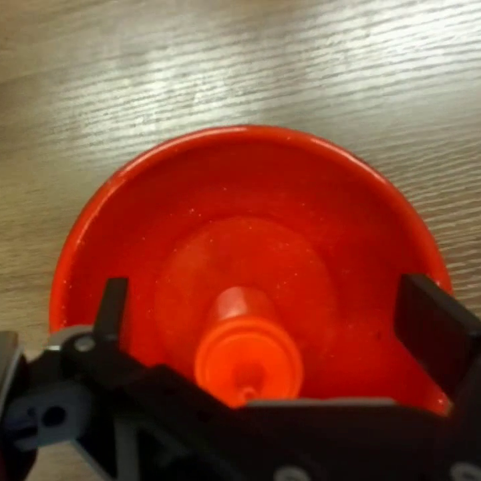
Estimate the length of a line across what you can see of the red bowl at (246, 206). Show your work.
Physical size ~ 15.1 cm
Edge pixels: (72, 226), (450, 288)
Size in the image = sqrt((450 - 72)**2 + (288 - 226)**2) = 383 px
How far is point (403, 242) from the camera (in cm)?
19.4
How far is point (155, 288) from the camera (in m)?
0.258
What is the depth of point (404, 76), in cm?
23.4
